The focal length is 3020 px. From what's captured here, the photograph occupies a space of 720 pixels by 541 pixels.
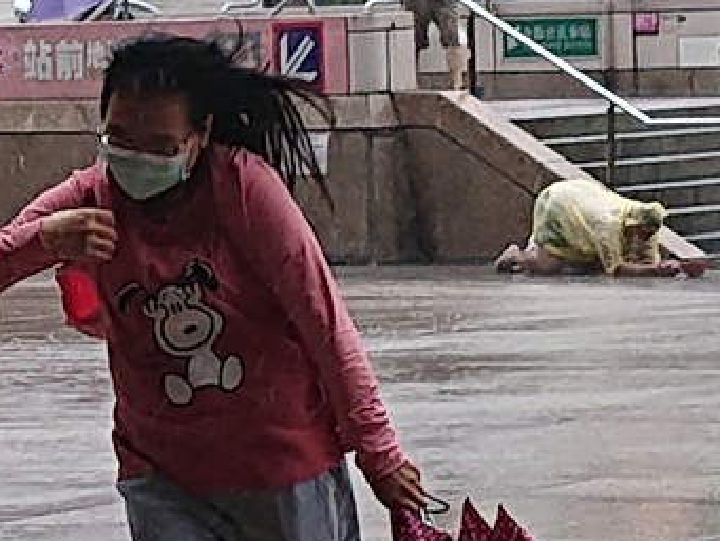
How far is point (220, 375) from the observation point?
5397 mm

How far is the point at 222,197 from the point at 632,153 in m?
17.3

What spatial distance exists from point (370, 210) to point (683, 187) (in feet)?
7.61

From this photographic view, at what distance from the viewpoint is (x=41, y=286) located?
20417 millimetres

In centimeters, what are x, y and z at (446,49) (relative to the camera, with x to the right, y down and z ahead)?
(66, -169, 2320)

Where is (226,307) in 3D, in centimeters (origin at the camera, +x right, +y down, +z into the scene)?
(-24, 7, 539)

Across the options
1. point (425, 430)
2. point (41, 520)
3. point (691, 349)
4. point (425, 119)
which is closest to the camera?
point (41, 520)

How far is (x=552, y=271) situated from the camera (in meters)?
19.8

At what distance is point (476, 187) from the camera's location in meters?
21.7

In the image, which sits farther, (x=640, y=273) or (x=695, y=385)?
(x=640, y=273)

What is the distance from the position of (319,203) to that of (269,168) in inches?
643

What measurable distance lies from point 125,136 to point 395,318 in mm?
11324

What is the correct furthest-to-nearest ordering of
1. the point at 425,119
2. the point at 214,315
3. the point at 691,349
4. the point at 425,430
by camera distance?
the point at 425,119 > the point at 691,349 > the point at 425,430 > the point at 214,315

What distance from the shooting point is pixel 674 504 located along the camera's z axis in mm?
9486

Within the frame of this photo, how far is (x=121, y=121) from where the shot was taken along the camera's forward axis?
17.8 ft

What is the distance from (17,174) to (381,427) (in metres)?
18.2

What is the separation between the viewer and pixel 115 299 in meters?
5.47

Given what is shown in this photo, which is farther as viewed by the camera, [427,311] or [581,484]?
[427,311]

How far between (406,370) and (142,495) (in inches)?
325

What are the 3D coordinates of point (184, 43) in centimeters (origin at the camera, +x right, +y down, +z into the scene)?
(-32, -41, 546)

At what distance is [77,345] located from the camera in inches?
612

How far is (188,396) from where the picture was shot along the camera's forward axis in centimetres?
542

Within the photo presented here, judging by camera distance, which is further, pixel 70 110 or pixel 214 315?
pixel 70 110
